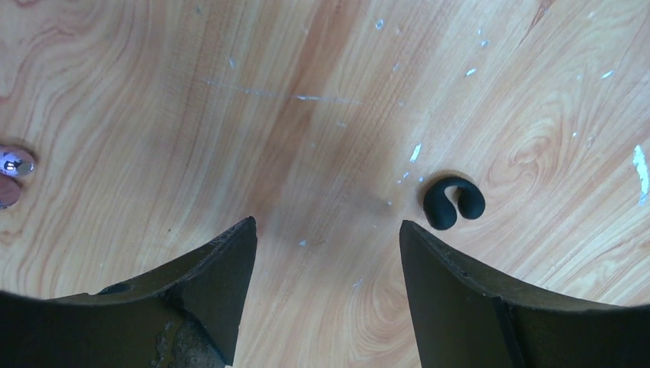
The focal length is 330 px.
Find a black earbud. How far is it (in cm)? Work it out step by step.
Location: (438, 206)
Endpoints: (425, 211), (479, 191)
Apparent size = √((479 - 425)² + (211 - 191)²) = 58 px
Real size ≈ 2.5 cm
Depth = focal length × real size / apparent size = 330 × 2.5 / 58 = 14.2 cm
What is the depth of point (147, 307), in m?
0.059
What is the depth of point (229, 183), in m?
0.150
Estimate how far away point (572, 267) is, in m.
0.177
